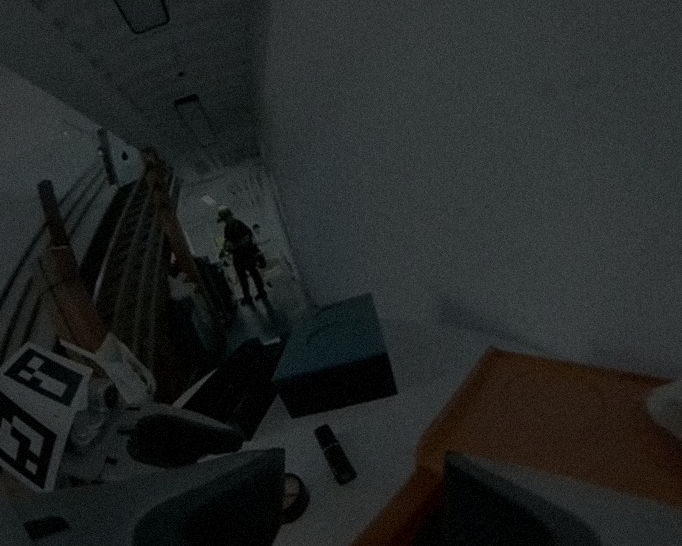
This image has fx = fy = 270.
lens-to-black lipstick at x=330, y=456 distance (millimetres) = 228
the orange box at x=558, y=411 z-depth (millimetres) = 142
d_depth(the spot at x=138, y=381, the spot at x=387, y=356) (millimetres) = 703
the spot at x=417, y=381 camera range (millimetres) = 330
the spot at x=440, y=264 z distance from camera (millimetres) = 520
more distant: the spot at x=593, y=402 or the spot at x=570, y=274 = spot at x=570, y=274
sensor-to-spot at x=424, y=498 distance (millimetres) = 148
